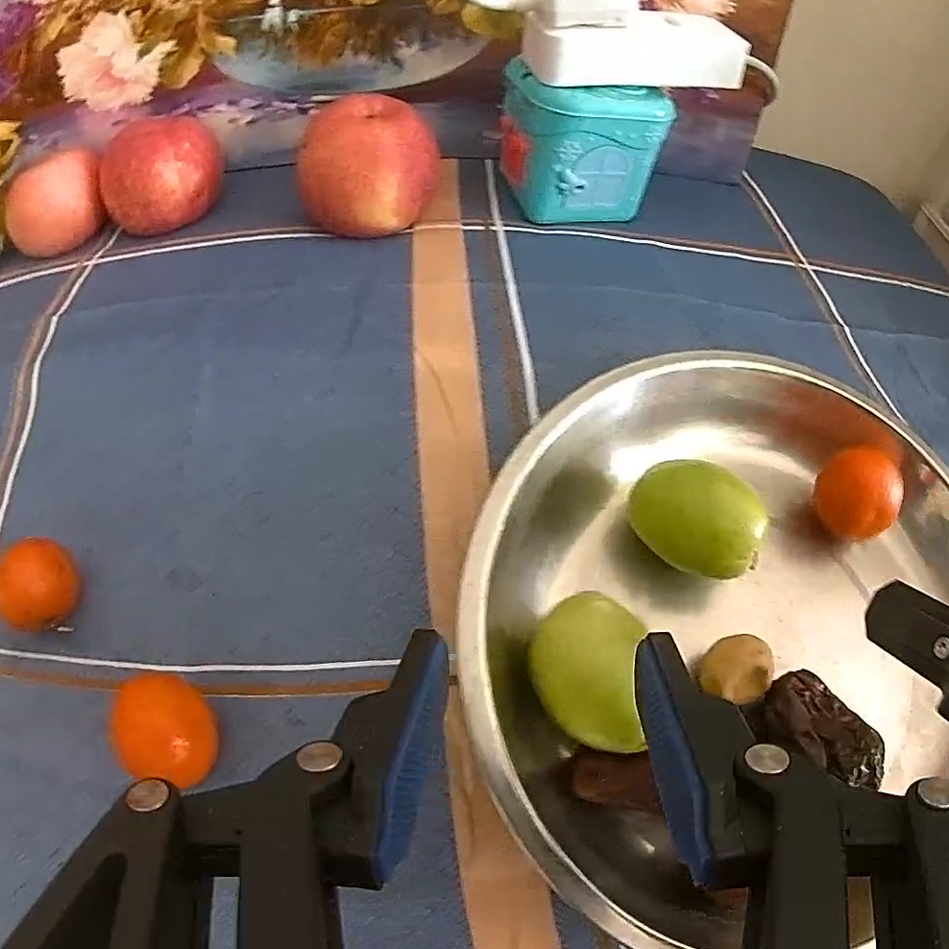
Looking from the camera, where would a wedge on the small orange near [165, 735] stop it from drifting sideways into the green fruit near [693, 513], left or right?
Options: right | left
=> right
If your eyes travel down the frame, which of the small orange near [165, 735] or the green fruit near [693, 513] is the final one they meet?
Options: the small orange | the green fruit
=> the small orange
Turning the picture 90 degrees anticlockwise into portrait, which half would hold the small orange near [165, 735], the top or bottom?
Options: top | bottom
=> bottom
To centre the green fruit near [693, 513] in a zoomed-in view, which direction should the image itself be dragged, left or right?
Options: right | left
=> left
